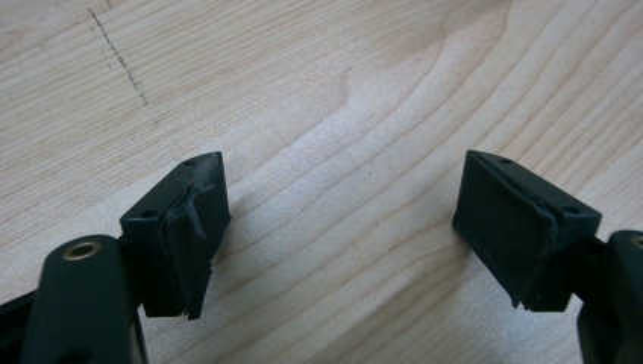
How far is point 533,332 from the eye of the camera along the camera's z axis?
0.299 feet

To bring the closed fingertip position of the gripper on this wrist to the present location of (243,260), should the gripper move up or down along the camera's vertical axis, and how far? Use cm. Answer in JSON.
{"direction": "down", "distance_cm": 2.8}

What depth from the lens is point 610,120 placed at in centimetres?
12.1

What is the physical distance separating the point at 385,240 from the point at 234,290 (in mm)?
48

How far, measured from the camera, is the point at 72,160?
0.114m

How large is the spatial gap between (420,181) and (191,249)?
74 mm

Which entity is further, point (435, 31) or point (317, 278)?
point (435, 31)

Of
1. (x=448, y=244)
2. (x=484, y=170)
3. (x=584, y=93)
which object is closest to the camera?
(x=484, y=170)

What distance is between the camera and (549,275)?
65 millimetres

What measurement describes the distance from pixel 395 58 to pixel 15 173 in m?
0.144

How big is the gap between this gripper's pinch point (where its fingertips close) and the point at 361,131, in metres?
0.020

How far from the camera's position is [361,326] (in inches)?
3.62

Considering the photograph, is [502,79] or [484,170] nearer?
[484,170]

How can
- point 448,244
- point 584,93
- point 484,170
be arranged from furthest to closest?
point 584,93 → point 448,244 → point 484,170

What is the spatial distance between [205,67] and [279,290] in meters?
0.092

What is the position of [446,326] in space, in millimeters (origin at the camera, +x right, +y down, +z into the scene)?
(35, 41, 92)

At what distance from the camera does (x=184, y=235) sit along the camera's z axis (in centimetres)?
7.0

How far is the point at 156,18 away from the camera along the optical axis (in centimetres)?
14.2

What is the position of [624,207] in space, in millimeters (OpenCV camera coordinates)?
(99, 8, 107)

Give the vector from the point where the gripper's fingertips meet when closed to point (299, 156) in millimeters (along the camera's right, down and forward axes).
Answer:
(-12, -4, 7)

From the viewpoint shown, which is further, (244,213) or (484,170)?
(244,213)

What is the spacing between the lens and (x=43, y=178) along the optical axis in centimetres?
11.1

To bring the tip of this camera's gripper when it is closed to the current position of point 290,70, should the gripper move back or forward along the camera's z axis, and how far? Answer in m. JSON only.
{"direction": "forward", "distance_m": 0.023}

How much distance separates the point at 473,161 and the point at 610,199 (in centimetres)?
6.2

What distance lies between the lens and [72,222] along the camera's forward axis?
10.4 cm

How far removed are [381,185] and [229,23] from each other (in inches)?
3.82

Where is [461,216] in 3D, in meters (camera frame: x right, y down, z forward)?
(0.041, 0.010, 0.097)
